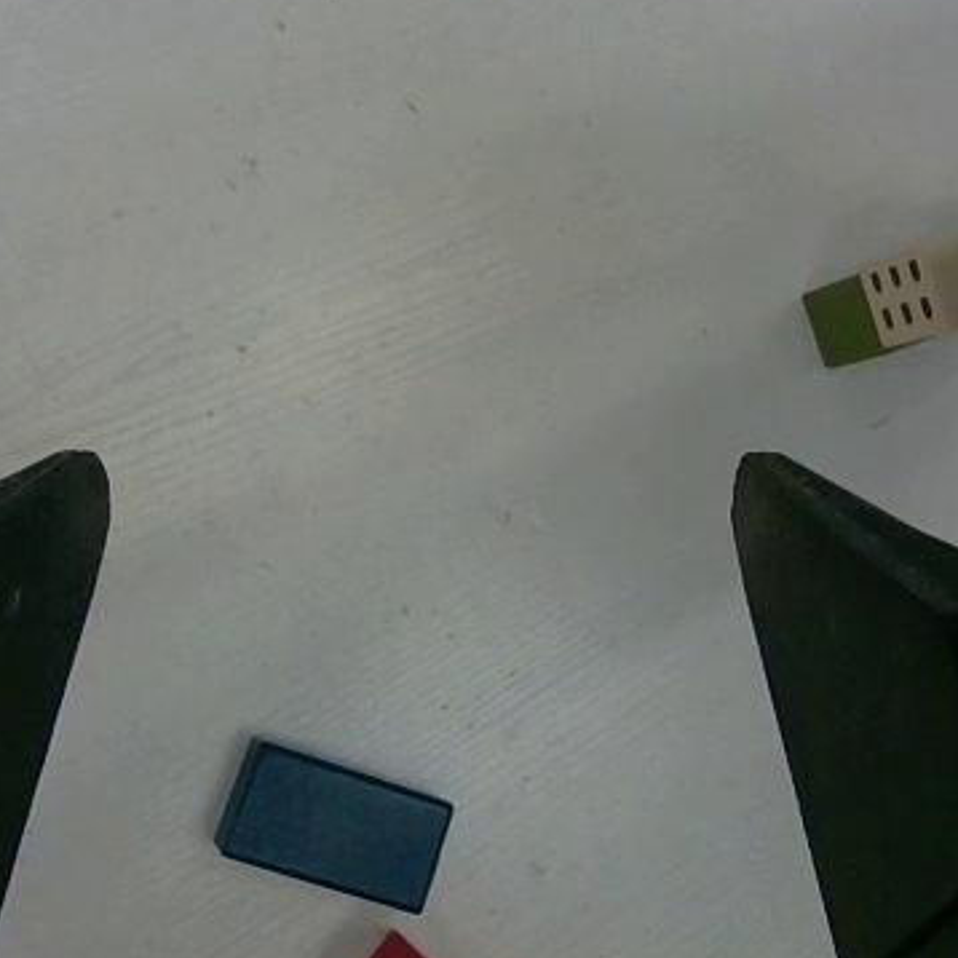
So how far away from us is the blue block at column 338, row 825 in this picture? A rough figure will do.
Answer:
I'd estimate 11 in.
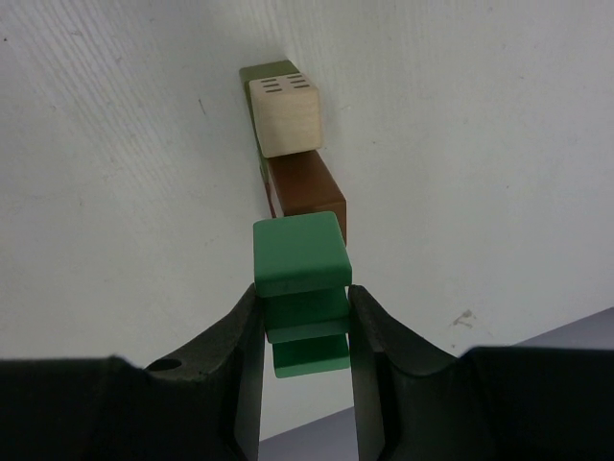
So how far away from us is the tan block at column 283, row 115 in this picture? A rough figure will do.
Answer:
I'd estimate 7 in.
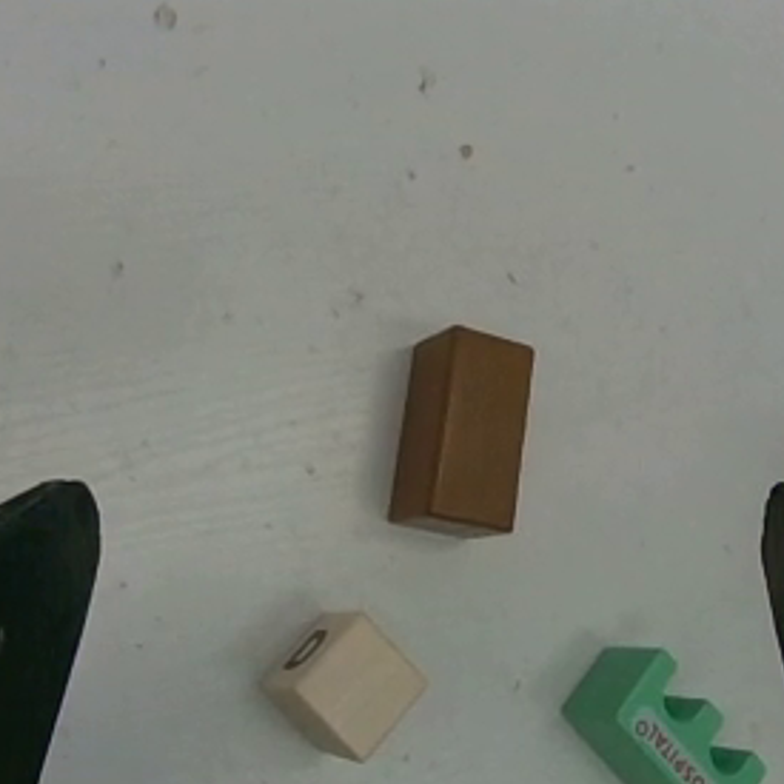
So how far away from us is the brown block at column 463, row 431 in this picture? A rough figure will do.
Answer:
I'd estimate 13 in.
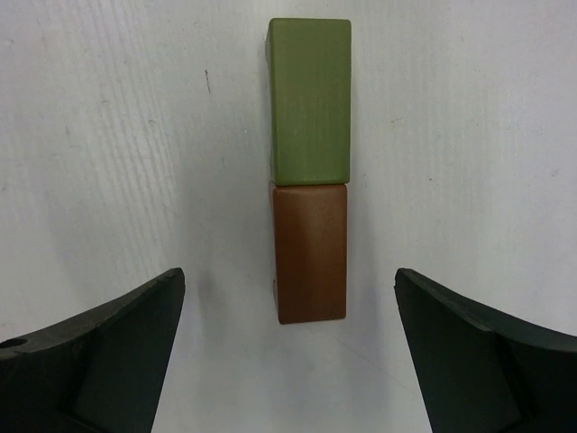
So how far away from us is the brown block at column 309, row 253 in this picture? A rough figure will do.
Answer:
I'd estimate 6 in.
